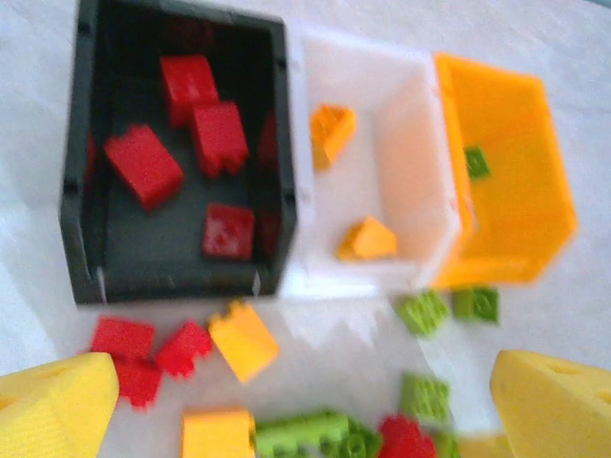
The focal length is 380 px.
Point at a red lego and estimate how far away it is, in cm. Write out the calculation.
Location: (138, 156)
Edge pixels: (124, 136), (169, 197)
Size in the image = √((169 − 124)² + (197 − 136)²) = 76 px
True size ≈ 4.9 cm
Distance from the camera = focal length × true size / size in the image = 380 × 4.9 / 76 = 24.5 cm
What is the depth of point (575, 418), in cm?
6.7
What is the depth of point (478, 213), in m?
0.371
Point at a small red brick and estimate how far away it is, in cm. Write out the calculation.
Location: (189, 83)
Edge pixels: (166, 93), (215, 85)
Size in the image = √((215 − 166)² + (93 − 85)²) = 50 px
True size ≈ 3.4 cm
Distance from the camera = focal length × true size / size in the image = 380 × 3.4 / 50 = 25.8 cm
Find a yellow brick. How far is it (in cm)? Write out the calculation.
Location: (244, 343)
Edge pixels: (226, 315), (262, 369)
Size in the image = √((262 − 226)² + (369 − 315)²) = 65 px
True size ≈ 4.2 cm
Distance from the camera = focal length × true size / size in the image = 380 × 4.2 / 65 = 24.6 cm
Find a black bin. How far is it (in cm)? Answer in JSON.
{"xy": [126, 253], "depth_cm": 25.3}
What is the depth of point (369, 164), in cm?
34.0
